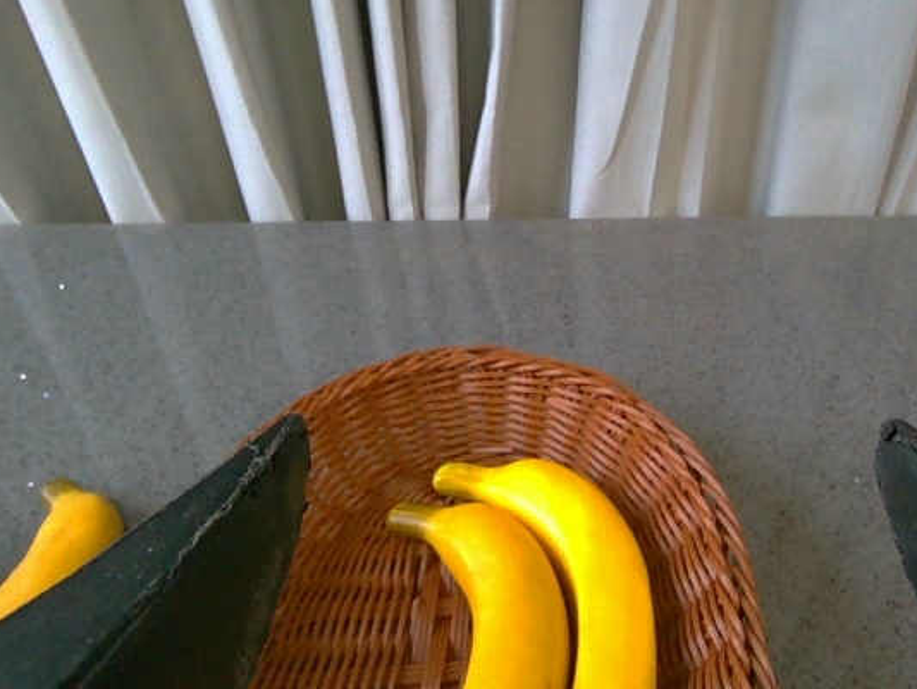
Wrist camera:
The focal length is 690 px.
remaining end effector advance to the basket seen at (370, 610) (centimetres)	12.3
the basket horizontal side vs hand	left
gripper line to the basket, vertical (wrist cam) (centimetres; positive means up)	-22.2
